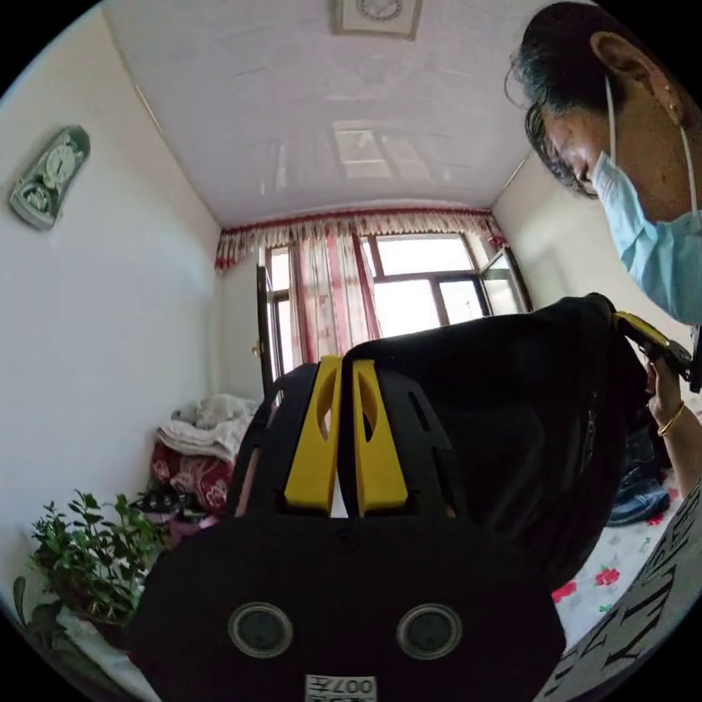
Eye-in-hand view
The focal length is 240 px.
What's the range from the camera to point (527, 208)? (in feet) -> 6.6 feet
Distance of point (474, 281) from camera < 20 feet? -> yes
What's the camera's distance to point (262, 288)? (in feet) -> 6.8 feet
